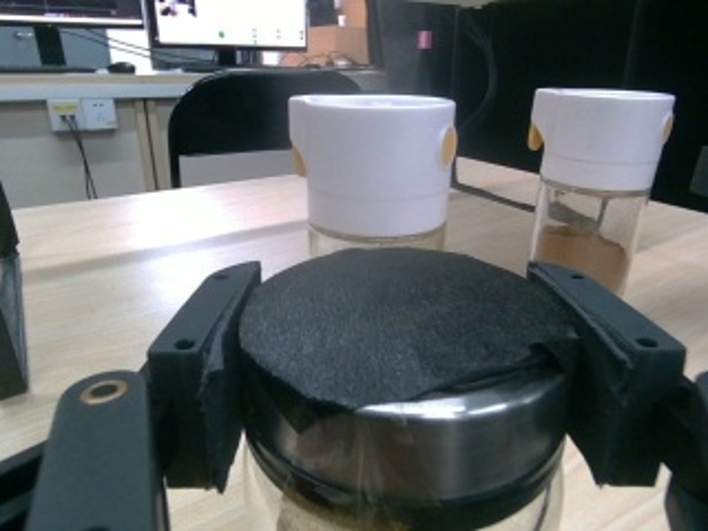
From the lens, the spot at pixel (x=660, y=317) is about 11.7 in away.
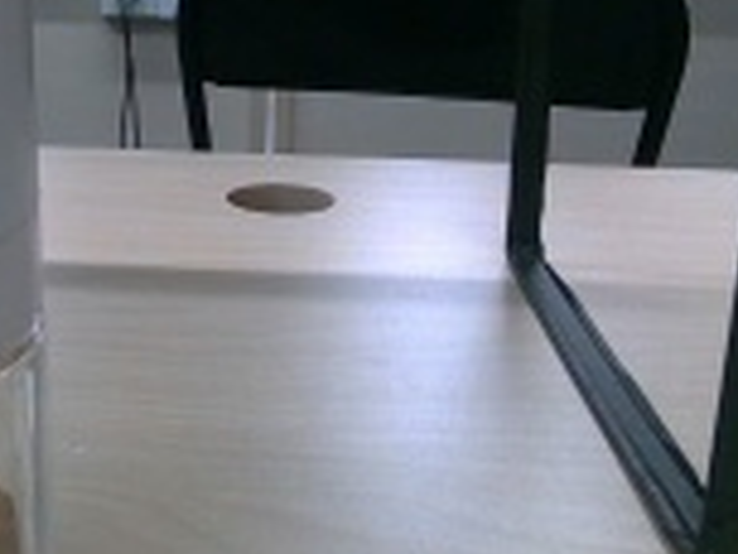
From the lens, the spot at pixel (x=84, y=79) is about 61.0 in away.
